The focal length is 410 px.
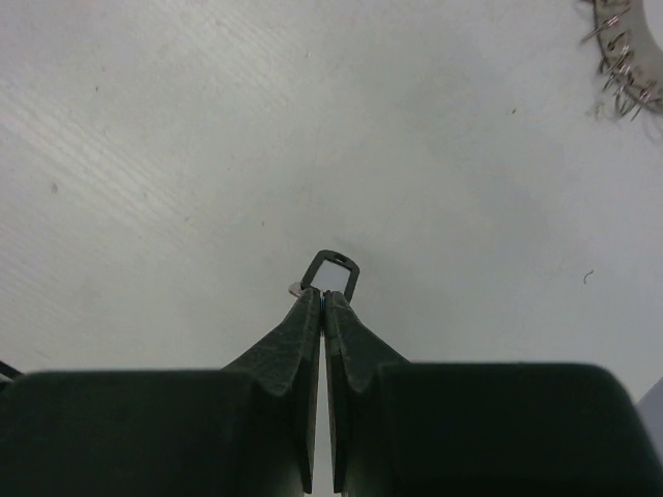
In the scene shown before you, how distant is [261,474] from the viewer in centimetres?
5.1

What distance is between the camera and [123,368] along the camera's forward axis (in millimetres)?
223

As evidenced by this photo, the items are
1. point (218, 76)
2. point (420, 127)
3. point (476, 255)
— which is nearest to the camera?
point (218, 76)

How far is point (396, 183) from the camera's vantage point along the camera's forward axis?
22.1 centimetres

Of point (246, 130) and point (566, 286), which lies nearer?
point (246, 130)

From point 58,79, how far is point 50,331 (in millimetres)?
127

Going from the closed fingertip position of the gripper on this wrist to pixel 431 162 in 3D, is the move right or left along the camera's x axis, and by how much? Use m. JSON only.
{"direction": "right", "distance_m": 0.058}

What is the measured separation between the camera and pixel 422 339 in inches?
9.70

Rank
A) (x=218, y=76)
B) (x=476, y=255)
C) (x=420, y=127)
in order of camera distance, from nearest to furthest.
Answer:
(x=218, y=76)
(x=420, y=127)
(x=476, y=255)

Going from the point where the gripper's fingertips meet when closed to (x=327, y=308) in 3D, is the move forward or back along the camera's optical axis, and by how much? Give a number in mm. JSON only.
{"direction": "back", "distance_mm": 21}

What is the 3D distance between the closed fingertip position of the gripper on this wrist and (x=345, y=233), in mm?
80

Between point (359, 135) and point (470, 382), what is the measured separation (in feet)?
0.63

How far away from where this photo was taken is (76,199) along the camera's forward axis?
0.20 m

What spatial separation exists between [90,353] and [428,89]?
0.750 ft

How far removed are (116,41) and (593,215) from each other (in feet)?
0.90

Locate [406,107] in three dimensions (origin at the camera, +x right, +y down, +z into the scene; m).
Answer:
(0.040, -0.073, 0.212)

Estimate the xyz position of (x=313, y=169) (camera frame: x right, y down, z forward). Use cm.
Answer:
(-0.8, -4.1, 21.3)

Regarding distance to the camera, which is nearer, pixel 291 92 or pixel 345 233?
pixel 291 92

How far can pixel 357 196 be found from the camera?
8.65 inches

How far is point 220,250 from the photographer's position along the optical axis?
0.707ft

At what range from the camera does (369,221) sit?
22.4 centimetres

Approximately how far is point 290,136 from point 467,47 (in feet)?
0.34

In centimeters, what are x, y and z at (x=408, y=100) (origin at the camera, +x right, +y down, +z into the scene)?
(4.1, -7.6, 21.2)

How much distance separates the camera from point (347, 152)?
8.40 inches

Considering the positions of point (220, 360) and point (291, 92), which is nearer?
point (291, 92)

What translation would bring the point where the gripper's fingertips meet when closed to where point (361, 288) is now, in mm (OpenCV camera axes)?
(21, 5, 82)

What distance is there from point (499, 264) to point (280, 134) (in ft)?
0.48
